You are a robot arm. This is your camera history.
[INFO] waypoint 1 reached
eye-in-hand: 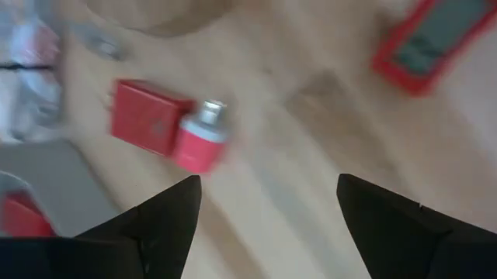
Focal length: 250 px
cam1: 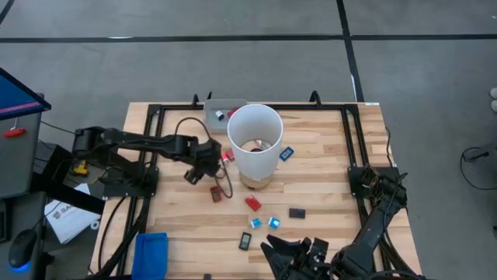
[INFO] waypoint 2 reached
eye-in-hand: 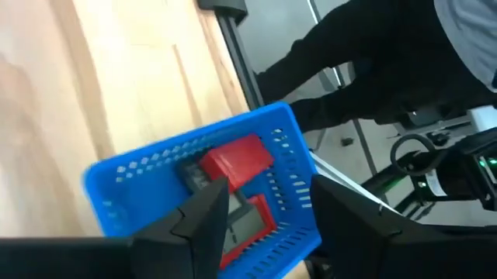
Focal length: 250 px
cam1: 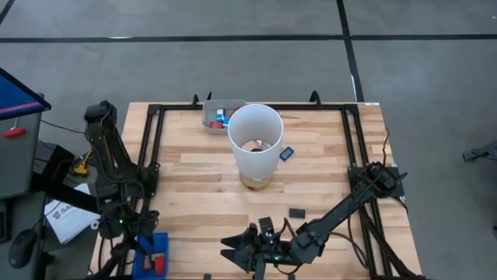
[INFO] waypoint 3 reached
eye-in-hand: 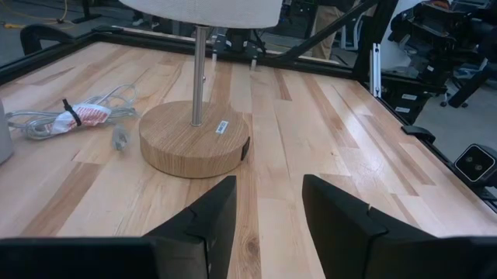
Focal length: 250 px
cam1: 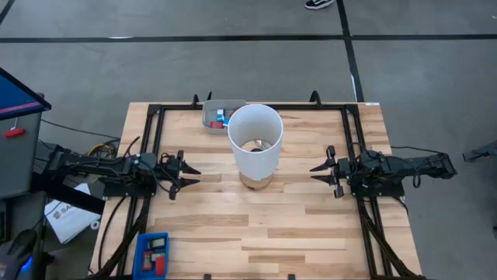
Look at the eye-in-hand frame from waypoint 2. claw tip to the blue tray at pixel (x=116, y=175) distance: 98 mm.
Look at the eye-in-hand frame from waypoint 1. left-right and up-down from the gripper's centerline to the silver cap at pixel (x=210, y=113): 39 mm to the left, 12 mm up.
